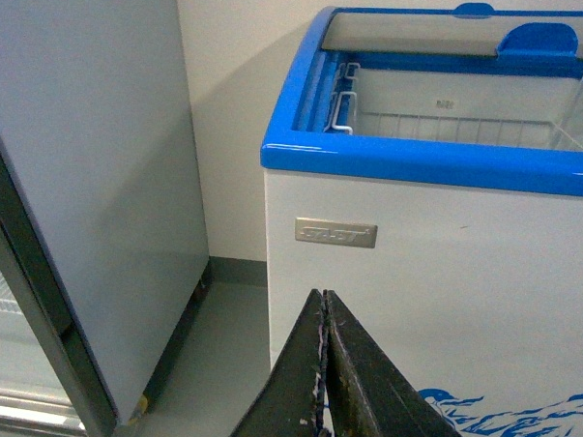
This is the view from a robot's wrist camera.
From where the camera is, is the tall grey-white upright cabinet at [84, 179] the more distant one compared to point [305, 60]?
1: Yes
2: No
1
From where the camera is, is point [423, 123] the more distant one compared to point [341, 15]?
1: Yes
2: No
1
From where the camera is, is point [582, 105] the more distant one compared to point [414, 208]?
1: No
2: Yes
2
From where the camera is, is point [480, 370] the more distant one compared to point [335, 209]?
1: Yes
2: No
1
